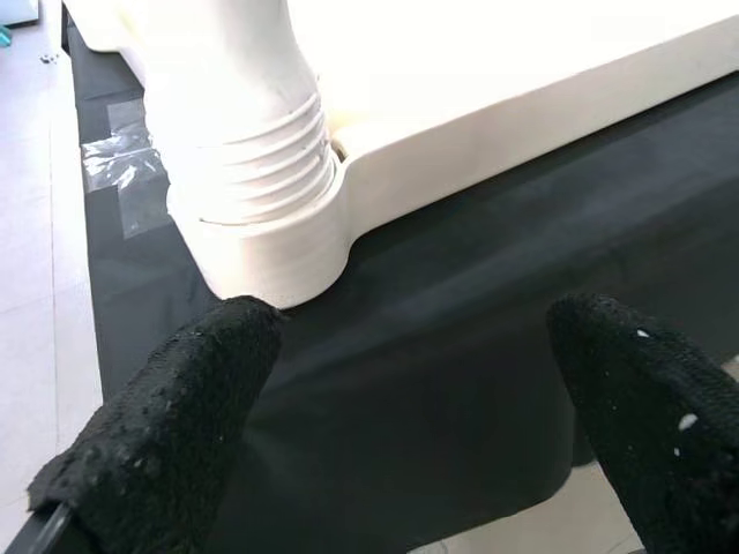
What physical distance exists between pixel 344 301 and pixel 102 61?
31.9cm

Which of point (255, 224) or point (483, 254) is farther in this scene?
point (483, 254)

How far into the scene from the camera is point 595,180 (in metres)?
0.22

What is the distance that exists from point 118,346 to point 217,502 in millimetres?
119

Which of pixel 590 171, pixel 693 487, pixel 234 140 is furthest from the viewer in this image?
pixel 590 171

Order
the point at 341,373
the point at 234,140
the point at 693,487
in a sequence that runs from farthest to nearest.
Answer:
the point at 341,373, the point at 234,140, the point at 693,487

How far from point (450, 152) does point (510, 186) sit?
39mm

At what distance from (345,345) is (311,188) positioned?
0.06 m

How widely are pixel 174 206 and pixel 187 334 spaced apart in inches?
3.86

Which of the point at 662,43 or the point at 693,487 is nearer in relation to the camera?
the point at 693,487

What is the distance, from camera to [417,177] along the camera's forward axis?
0.20 metres

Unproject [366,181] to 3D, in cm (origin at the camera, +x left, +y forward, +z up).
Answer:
(0.3, 18.8, 3.9)

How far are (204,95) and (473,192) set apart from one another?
0.436 feet

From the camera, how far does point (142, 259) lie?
201 mm

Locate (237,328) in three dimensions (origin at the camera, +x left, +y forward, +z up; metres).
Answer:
(0.024, 0.082, -0.009)

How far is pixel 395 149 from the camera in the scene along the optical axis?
0.607ft

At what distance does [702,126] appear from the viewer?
24.9cm

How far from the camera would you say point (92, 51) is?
1.234 ft

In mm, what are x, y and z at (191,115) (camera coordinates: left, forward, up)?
(50, 128, 45)

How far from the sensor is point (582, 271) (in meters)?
0.19

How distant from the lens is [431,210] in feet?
0.70

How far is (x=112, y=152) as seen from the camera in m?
0.26

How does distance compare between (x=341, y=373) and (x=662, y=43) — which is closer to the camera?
(x=341, y=373)
